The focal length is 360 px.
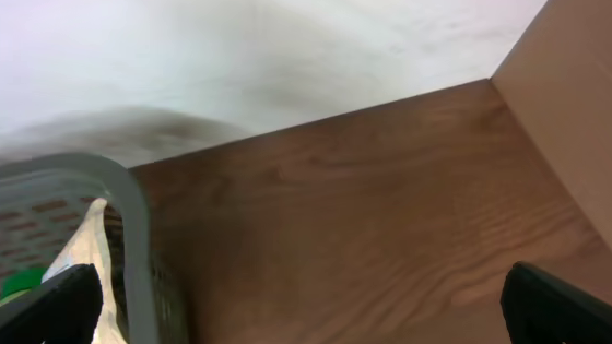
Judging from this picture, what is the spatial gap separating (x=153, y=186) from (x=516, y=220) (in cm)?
58.0

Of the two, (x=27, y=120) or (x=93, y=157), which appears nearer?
(x=93, y=157)

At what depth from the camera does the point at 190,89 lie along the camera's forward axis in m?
0.469

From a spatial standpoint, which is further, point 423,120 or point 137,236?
point 423,120

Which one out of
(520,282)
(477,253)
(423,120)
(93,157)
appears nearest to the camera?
(520,282)

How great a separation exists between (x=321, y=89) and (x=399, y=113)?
0.559 ft

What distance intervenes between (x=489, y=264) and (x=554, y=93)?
0.295 metres

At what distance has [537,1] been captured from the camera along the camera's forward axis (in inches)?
20.61

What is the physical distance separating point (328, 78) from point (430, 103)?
0.753 feet

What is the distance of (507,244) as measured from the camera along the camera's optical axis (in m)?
0.538

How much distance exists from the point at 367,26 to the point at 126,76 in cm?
31.0

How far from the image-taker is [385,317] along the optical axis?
1.605 feet

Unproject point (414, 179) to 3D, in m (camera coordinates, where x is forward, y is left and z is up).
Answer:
(0.582, -0.179, -0.012)

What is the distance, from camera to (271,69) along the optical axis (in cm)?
48.4

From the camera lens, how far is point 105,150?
0.526 meters

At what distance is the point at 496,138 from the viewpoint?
622 millimetres

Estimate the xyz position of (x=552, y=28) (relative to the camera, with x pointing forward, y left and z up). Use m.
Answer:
(0.532, -0.378, 0.220)

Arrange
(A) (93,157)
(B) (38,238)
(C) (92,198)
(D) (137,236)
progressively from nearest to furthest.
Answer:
(D) (137,236) < (A) (93,157) < (C) (92,198) < (B) (38,238)

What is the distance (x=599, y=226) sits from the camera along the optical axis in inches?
21.41

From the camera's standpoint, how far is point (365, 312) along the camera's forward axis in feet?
1.613

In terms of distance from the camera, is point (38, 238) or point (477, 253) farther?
point (477, 253)

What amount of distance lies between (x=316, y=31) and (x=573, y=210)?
0.497m

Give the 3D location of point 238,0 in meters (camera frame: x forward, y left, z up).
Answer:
(0.375, 0.072, 0.184)
